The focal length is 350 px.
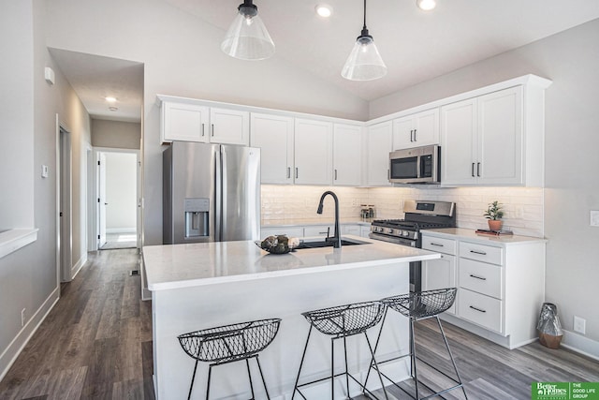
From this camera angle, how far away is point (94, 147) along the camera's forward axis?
7.18m

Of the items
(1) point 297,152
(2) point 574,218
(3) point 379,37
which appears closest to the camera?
(2) point 574,218

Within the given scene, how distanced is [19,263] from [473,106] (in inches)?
169

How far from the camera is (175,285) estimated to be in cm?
156

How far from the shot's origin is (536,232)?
3201 millimetres

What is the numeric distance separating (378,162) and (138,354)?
351 centimetres

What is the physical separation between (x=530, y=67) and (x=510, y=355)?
255 cm

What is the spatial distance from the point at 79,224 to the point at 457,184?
571 cm

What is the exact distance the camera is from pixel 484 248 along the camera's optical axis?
3053 millimetres

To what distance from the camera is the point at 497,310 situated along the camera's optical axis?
115 inches

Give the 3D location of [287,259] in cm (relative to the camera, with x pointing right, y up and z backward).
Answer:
(-7, -35, -209)

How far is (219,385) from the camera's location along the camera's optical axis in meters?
1.90

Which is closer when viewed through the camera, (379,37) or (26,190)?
(26,190)

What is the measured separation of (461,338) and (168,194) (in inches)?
125

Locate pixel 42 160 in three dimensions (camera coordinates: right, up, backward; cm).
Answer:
(-254, 39, -347)

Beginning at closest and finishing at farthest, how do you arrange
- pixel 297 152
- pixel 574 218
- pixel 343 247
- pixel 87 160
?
1. pixel 343 247
2. pixel 574 218
3. pixel 297 152
4. pixel 87 160

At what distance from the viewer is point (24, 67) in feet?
10.3

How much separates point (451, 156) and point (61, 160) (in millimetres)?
5040

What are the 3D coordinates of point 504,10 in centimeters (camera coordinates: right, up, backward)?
(173, 159, -295)

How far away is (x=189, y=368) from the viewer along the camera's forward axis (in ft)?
5.98

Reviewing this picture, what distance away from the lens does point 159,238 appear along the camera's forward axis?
4.21m

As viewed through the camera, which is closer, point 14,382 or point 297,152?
point 14,382
